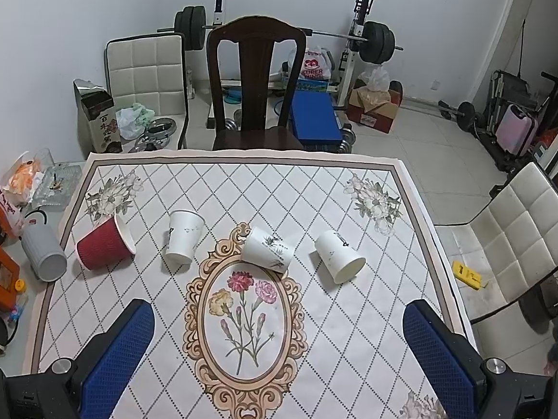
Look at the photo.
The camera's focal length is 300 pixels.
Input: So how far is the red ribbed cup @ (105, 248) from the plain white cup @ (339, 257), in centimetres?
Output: roughly 44.3 cm
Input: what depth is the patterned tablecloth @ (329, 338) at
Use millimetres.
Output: Maybe 502 mm.
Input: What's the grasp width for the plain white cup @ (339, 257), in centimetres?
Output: About 5.9 cm across.
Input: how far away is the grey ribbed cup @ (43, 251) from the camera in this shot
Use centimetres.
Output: About 45.1 cm.
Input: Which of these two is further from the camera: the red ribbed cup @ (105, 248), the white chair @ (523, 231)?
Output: Farther: the white chair
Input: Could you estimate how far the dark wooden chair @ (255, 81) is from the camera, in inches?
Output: Close to 48.5 in.
